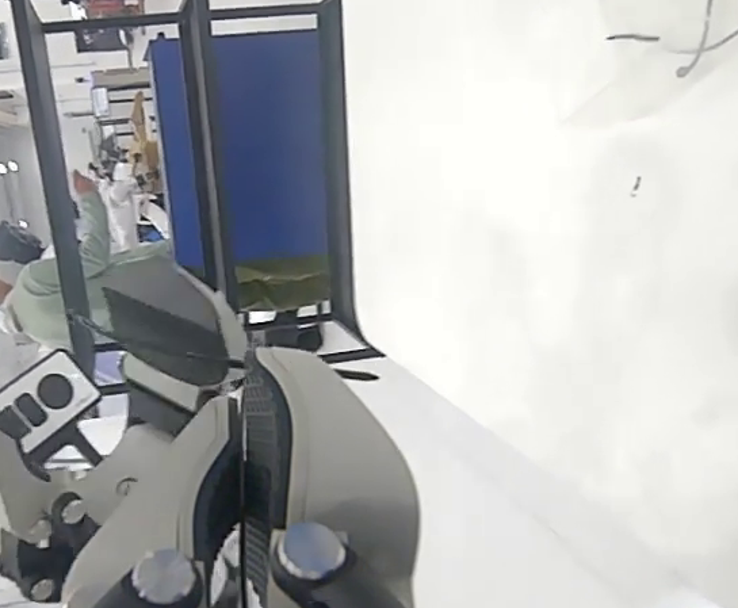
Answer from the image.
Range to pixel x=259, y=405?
4.5 in from the camera.

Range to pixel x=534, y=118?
19.1 in from the camera.

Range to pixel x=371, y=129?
29.0 in from the camera.

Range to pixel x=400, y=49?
26.1 in from the camera.

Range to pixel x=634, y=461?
16.4 in from the camera.

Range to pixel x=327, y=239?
78.6 in from the camera.

